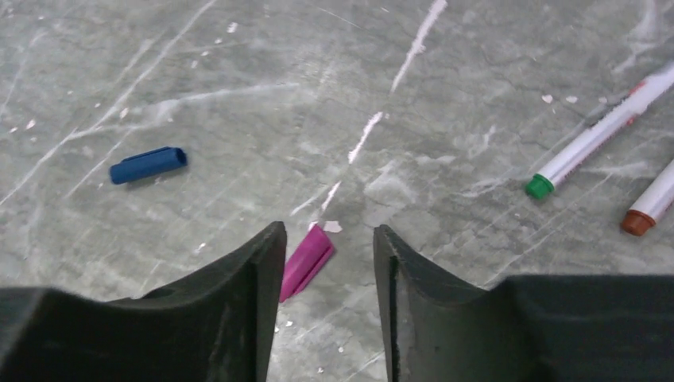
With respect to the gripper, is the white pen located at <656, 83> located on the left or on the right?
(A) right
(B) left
A

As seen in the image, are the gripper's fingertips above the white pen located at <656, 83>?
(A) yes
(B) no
B

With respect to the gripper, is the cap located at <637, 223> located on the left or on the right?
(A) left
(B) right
B

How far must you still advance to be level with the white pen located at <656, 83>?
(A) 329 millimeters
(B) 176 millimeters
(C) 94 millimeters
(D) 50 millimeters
D

